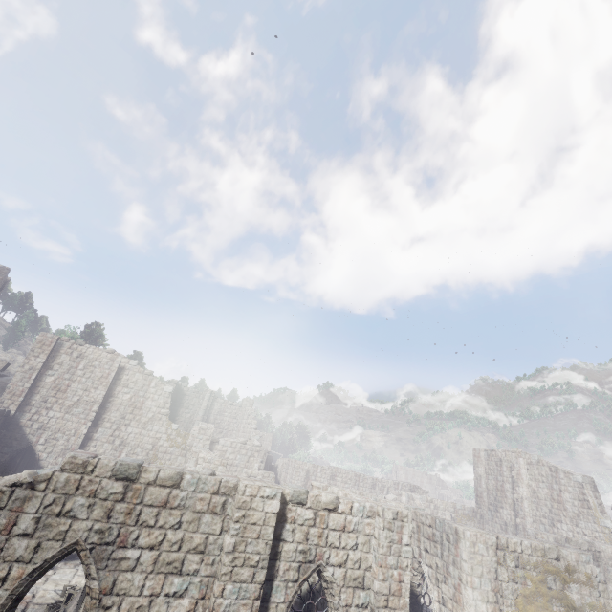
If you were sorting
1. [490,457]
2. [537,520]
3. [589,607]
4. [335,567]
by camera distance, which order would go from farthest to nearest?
[490,457], [537,520], [589,607], [335,567]

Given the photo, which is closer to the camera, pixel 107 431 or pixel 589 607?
pixel 589 607

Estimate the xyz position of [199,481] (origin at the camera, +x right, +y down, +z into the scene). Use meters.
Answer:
(-3.14, 5.17, 9.02)

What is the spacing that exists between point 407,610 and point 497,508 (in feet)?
96.6

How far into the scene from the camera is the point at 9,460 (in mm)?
21953

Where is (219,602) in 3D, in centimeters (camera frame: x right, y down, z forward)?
(-226, 775, 799)

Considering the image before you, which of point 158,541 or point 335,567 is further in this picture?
point 335,567

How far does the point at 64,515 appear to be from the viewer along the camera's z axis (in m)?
7.66

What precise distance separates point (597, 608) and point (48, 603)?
2128 cm

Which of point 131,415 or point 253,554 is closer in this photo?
point 253,554

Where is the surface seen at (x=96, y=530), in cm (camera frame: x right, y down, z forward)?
(-535, 572, 780)

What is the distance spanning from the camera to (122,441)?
24.8 meters

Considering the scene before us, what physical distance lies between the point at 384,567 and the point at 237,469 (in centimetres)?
2039

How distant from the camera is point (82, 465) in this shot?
26.6ft

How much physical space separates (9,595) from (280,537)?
6.41 metres

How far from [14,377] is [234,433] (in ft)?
70.1

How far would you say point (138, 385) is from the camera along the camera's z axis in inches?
1043

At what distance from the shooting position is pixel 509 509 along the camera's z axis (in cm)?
3027

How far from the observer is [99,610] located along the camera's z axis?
7.36m

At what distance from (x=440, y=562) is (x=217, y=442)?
2007 cm

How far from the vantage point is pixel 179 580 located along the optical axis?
810 cm

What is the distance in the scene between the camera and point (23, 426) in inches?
898

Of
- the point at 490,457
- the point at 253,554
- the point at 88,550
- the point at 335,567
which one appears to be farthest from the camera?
the point at 490,457
